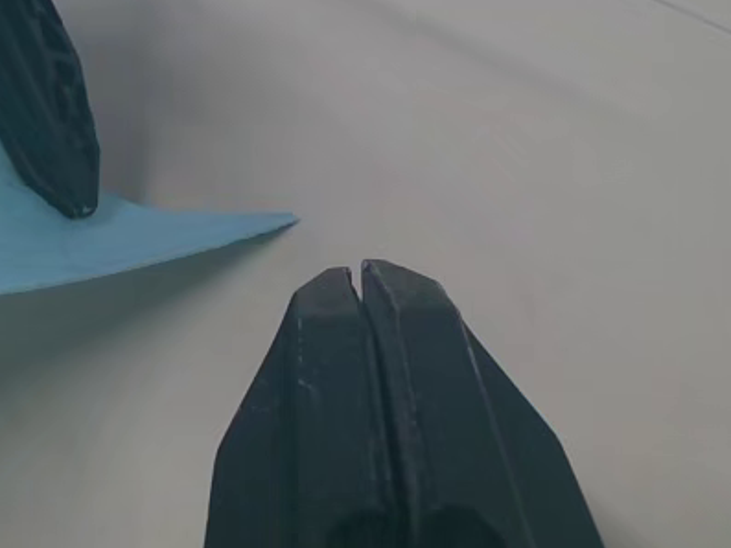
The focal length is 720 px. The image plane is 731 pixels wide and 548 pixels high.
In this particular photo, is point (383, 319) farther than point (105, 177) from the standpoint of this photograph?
No

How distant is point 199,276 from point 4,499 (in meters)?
0.065

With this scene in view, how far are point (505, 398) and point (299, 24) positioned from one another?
176mm

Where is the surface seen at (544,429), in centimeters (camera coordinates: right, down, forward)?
(1.7, 1.5, 7.1)

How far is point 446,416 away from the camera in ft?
0.219

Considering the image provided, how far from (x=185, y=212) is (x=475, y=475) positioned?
0.138 metres

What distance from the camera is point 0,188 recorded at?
0.166 meters

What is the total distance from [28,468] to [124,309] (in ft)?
0.135

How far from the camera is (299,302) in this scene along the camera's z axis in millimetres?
83

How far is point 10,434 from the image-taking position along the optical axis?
0.529 ft

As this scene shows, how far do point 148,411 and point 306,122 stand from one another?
0.089 metres

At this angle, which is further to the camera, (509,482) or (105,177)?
(105,177)

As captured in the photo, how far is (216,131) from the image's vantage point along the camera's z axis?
0.201 metres

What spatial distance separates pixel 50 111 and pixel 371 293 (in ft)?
0.394

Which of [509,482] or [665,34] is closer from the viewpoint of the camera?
[509,482]

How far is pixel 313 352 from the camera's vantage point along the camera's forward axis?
0.072m

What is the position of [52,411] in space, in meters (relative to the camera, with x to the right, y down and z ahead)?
(-0.072, 0.032, 0.162)

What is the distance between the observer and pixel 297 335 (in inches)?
2.94

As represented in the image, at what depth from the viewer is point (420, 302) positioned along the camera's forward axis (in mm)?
80

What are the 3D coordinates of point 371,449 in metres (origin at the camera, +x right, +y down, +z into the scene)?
(0.000, 0.015, 0.064)

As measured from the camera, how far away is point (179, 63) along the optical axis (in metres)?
0.217
